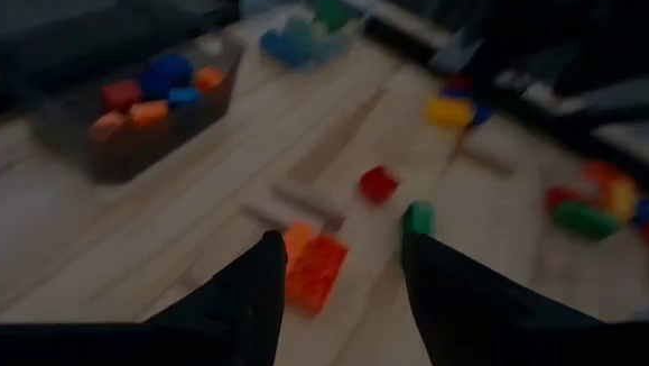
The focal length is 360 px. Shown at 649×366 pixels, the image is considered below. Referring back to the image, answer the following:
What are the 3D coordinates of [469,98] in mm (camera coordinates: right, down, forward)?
(224, -131, 569)

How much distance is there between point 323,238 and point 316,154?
0.14 m

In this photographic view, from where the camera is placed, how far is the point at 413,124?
1.715 ft

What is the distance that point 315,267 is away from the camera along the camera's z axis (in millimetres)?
301

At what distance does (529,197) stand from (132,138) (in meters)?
0.47

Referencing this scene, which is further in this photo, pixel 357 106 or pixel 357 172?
pixel 357 106

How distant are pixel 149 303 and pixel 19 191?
0.15 metres

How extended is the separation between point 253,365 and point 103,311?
0.801 ft

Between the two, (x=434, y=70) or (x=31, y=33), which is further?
(x=434, y=70)

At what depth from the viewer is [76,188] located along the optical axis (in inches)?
12.37

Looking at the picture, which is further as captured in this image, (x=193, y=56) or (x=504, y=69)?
(x=504, y=69)

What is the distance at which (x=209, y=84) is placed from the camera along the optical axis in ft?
1.32

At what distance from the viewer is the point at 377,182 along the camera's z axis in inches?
15.36

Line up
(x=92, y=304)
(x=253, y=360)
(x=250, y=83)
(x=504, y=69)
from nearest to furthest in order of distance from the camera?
1. (x=253, y=360)
2. (x=92, y=304)
3. (x=250, y=83)
4. (x=504, y=69)

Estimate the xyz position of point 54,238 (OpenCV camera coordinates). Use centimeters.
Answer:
(-21.6, 4.4, 28.1)

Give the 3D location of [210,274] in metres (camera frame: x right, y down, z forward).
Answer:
(-0.095, 0.076, 0.298)

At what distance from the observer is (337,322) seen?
0.991 ft

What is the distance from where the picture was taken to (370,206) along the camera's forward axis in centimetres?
39.7

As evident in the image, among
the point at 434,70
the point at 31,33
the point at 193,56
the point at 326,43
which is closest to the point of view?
the point at 31,33

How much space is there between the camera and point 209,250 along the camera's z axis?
0.31 metres

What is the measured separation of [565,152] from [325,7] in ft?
1.47

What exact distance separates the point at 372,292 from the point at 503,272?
0.16m

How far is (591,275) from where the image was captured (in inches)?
16.55
